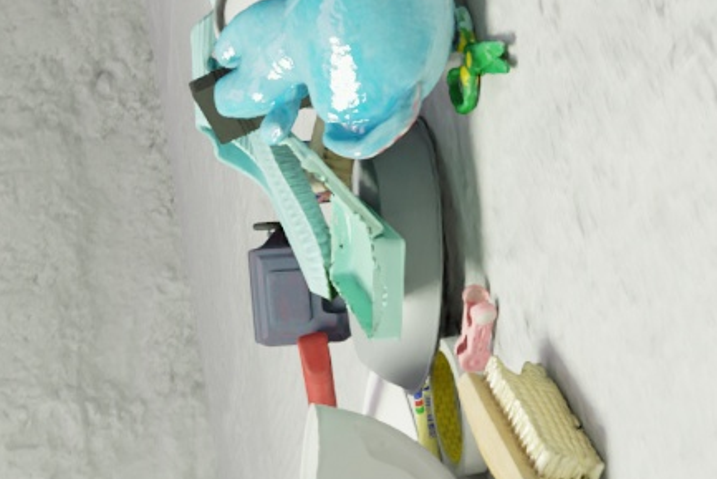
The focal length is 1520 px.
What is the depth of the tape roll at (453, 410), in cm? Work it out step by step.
Opposite edges: (440, 342), (478, 474)
Physical size parallel to the image plane ≈ 9.2 cm
Apparent size = √((478 - 440)² + (474 - 342)²) = 137 px
Depth = focal length × physical size / apparent size = 1520 × 9.2 / 137 = 102.1 cm
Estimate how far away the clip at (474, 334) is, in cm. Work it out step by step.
Opposite edges: (483, 286), (470, 373)
Physical size parallel to the image plane ≈ 5.6 cm
Apparent size = √((483 - 470)² + (373 - 286)²) = 88 px
Depth = focal length × physical size / apparent size = 1520 × 5.6 / 88 = 96.7 cm
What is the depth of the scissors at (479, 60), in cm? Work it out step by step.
Opposite edges: (468, 10), (456, 112)
Physical size parallel to the image plane ≈ 6.0 cm
Apparent size = √((468 - 456)² + (112 - 10)²) = 103 px
Depth = focal length × physical size / apparent size = 1520 × 6.0 / 103 = 88.5 cm
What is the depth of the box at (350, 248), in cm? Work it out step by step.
Opposite edges: (310, 146), (375, 341)
Physical size parallel to the image plane ≈ 13.5 cm
Apparent size = √((375 - 310)² + (341 - 146)²) = 206 px
Depth = focal length × physical size / apparent size = 1520 × 13.5 / 206 = 99.6 cm
